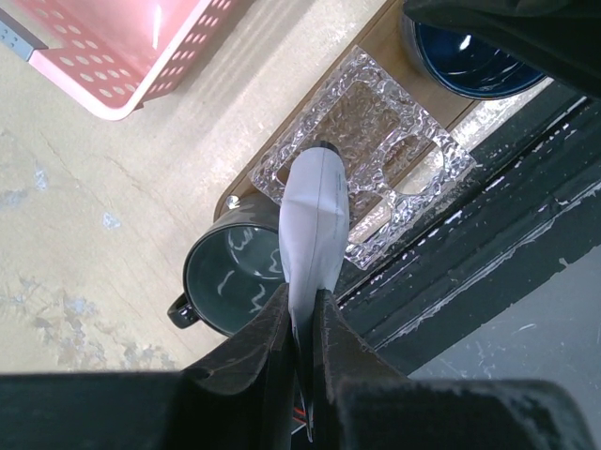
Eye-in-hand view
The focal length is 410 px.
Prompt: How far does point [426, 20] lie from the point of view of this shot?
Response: 140 mm.

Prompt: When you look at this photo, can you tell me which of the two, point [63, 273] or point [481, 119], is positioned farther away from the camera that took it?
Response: Point [63, 273].

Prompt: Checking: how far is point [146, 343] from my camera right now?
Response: 447 mm.

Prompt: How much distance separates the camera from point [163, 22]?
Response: 321 mm.

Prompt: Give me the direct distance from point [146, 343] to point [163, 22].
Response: 318 mm.

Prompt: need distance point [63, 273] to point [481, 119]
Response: 423 mm.

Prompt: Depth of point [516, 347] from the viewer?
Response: 394 mm.

